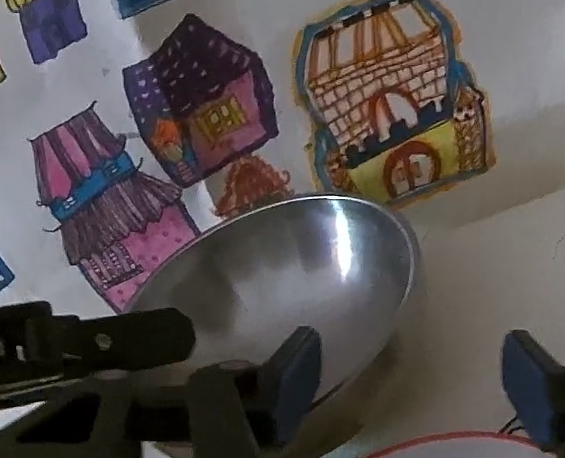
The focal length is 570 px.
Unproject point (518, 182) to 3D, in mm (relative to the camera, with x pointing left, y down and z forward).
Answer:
(-111, -22, 250)

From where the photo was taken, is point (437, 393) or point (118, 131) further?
point (118, 131)

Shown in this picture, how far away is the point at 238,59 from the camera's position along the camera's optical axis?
0.232 meters

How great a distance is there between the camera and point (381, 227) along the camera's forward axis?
195mm

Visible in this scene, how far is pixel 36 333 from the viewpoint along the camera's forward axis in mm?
139

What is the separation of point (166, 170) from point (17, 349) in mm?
133

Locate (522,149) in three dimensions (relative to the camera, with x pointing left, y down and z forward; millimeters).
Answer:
(-111, -37, 242)

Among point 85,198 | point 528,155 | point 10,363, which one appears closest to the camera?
point 10,363

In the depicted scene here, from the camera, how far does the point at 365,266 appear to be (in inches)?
7.93

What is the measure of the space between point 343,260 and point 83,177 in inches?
5.27

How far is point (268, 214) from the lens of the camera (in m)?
0.225

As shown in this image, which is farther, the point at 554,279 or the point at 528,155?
the point at 528,155

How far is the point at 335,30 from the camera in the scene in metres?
0.225

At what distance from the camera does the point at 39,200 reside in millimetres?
266

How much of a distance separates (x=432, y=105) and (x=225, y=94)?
0.298 ft

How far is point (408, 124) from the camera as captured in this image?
0.241m

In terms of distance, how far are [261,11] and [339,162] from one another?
0.076 m

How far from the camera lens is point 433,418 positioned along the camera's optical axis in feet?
0.604

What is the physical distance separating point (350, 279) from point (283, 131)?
0.078 m

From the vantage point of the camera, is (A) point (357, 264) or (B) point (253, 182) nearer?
(A) point (357, 264)

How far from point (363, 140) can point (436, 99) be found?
3.8 centimetres

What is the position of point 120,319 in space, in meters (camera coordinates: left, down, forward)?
(0.049, 0.027, 0.163)

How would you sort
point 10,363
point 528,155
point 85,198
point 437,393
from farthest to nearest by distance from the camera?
1. point 85,198
2. point 528,155
3. point 437,393
4. point 10,363
